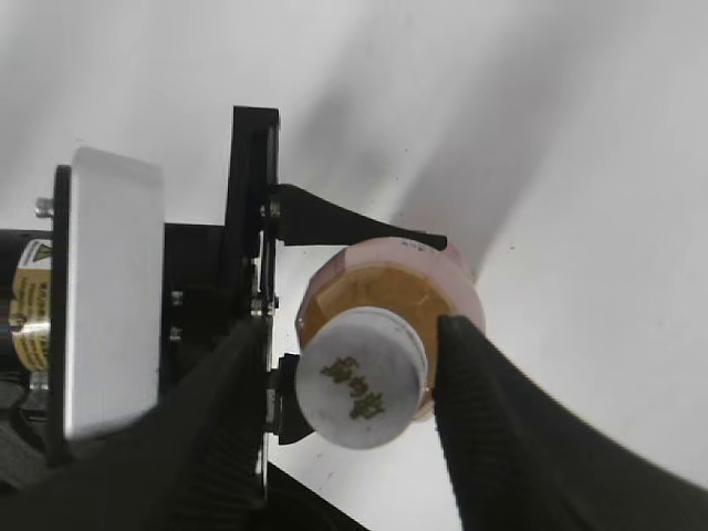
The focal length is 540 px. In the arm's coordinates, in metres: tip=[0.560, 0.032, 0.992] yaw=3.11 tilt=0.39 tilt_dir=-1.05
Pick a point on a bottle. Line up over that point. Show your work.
Bottle: pixel (402, 295)
Where the gripper would land: (355, 351)
Offset right in the image ≈ 0.007 m
Offset up in the image ≈ 0.005 m
Image right, in the arm's axes = (cos(yaw), sin(yaw)) = (cos(3.11), sin(3.11)) = (-1.000, 0.032)
Image up, in the arm's axes = (-sin(yaw), cos(yaw)) = (-0.032, -1.000)
Move = offset right * image right + offset up * image up = 0.007 * (-1.000, 0.032) + 0.005 * (-0.032, -1.000) = (-0.007, -0.005) m
Goal = tip + move = (0.560, 0.032) + (-0.007, -0.005) = (0.553, 0.027) m
Length of the move = sqrt((-0.007)^2 + (-0.005)^2) = 0.009 m
Already lined up (within 0.02 m)? 0.009 < 0.02, so yes
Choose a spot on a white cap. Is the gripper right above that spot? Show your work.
White cap: pixel (362, 370)
Where the gripper would land: (355, 351)
Offset right in the image ≈ 0.002 m
Offset up in the image ≈ -0.004 m
Image right, in the arm's axes = (cos(yaw), sin(yaw)) = (cos(3.11), sin(3.11)) = (-1.000, 0.032)
Image up, in the arm's axes = (-sin(yaw), cos(yaw)) = (-0.032, -1.000)
Move = offset right * image right + offset up * image up = 0.002 * (-1.000, 0.032) + (-0.004) * (-0.032, -1.000) = (-0.002, 0.004) m
Goal = tip + move = (0.560, 0.032) + (-0.002, 0.004) = (0.558, 0.036) m
Length of the move = sqrt((-0.002)^2 + 0.004^2) = 0.004 m
Lined up (within 0.02 m)? 0.004 < 0.02, so yes
